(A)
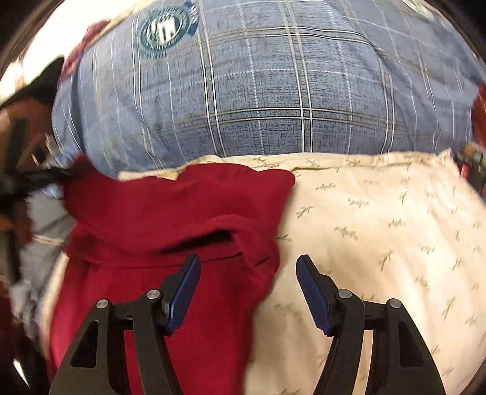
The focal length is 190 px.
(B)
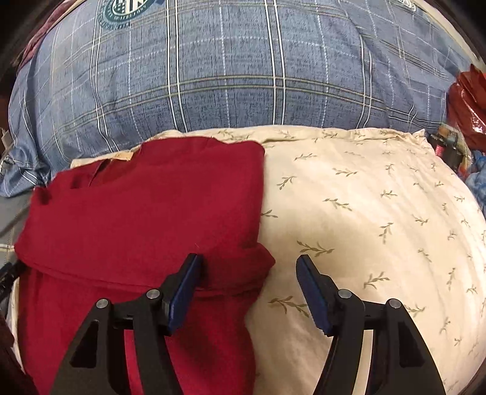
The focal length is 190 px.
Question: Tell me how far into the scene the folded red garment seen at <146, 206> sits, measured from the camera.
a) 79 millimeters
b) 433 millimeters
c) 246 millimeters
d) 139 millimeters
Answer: d

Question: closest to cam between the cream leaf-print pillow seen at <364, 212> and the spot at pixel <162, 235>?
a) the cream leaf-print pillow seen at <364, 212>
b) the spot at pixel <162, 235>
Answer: b

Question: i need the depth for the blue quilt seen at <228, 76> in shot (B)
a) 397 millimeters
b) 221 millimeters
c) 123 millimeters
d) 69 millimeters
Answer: b

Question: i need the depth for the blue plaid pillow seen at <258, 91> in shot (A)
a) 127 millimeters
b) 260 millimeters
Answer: b

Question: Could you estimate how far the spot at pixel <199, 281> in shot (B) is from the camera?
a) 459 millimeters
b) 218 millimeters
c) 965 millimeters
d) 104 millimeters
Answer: d

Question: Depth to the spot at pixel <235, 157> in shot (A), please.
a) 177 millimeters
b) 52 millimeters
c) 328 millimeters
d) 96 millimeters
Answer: c

